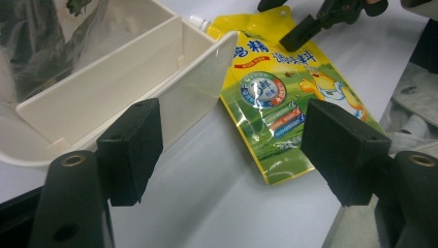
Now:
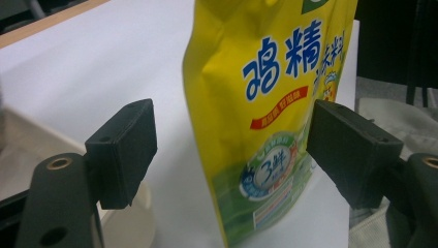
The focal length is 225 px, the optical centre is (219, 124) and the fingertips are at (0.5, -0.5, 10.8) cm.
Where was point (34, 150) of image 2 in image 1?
[125, 20]
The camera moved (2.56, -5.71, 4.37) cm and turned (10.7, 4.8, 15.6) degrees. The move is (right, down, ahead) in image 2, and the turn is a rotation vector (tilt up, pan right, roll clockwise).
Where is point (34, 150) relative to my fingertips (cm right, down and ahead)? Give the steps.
In image 1: (125, 20)
Lens distortion: small
With the camera's turn undone = (125, 20) rotated by (-10.7, -4.8, -15.6) degrees = (89, 94)
Shift in y = 94 − 150 = -56 px
Pixels from centre = 94 − 124 = -30 px
Depth = (focal length × move down − pixels from centre × move ahead) ÷ shift = (225 × (-5.71) − (-30) × 4.37) ÷ (-56) = (-1284.75 − (-131.1)) ÷ (-56) = -1153.65 ÷ (-56) = 20.6 cm
Right of the camera = (x − centre x) × depth ÷ focal length = (34 − 219) × 20.6 ÷ 225 = -16.9 cm
Down from the camera = (y − centre y) × depth ÷ focal length = (150 − 124) × 20.6 ÷ 225 = 2.4 cm
Offset = (right, down, depth) − fingertips = (-16.9, 2.4, 20.6) − (0.5, -0.5, 10.8) = (-17.4, 2.9, 9.8) cm
Would closing now pinch that exact spot? no
